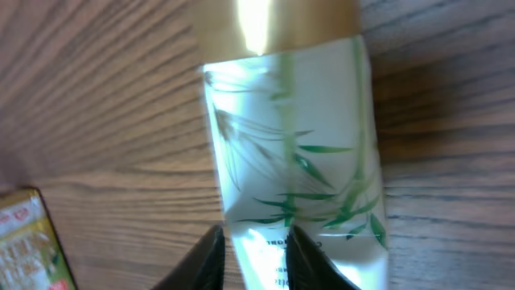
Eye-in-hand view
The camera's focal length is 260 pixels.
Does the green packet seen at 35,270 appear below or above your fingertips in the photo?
below

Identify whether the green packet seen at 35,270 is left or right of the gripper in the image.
left

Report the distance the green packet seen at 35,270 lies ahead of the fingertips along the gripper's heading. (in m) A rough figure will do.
about 0.08 metres

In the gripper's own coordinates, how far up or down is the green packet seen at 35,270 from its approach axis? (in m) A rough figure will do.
down by 0.11 metres

